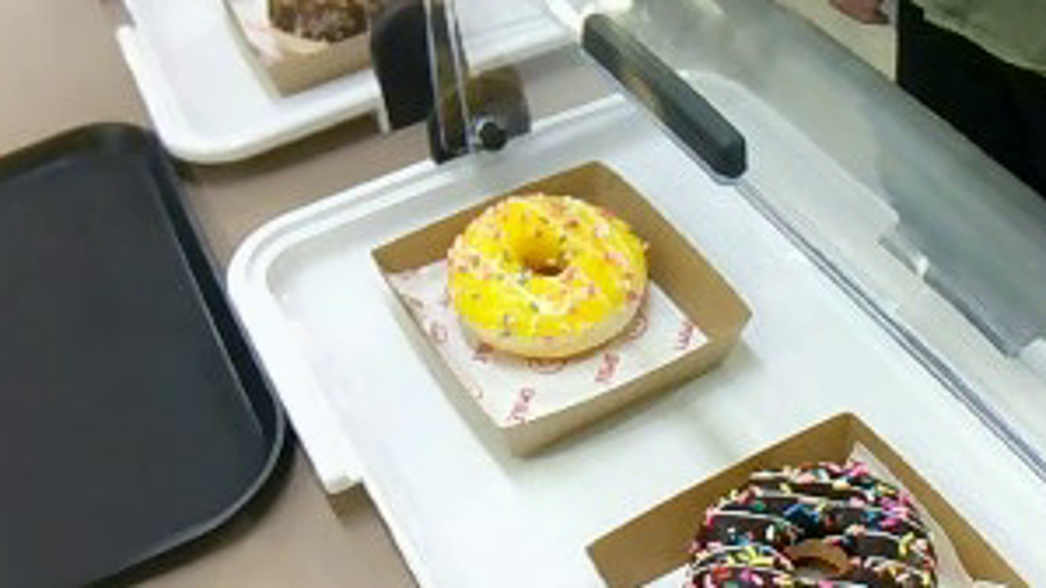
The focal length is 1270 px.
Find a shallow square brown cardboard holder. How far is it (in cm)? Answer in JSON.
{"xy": [687, 274], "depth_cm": 59.5}
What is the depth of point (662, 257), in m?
0.61
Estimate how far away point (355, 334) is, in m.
0.59
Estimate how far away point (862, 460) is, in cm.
51.8
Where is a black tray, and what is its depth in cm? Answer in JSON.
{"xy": [26, 404], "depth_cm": 56.8}
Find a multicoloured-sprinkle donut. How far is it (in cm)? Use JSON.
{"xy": [813, 579], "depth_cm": 45.1}
